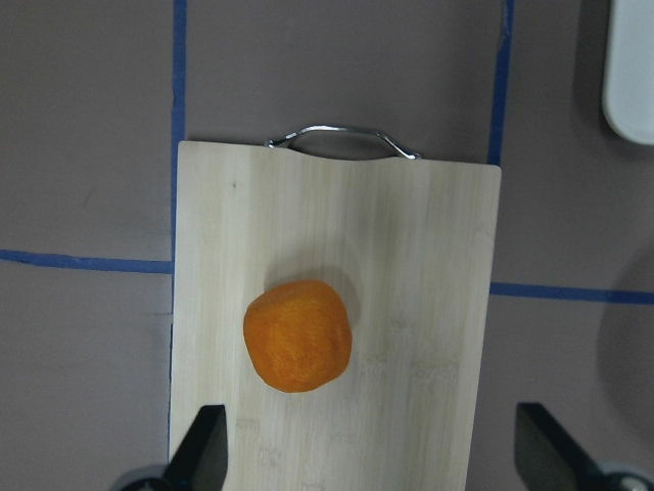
How far sideways must you move the gripper to be aligned with the orange? Roughly is fine. Write numbers in words.
Left three centimetres
how far ahead along the gripper direction is the orange
Roughly is fine. Write numbers in words.
Twelve centimetres
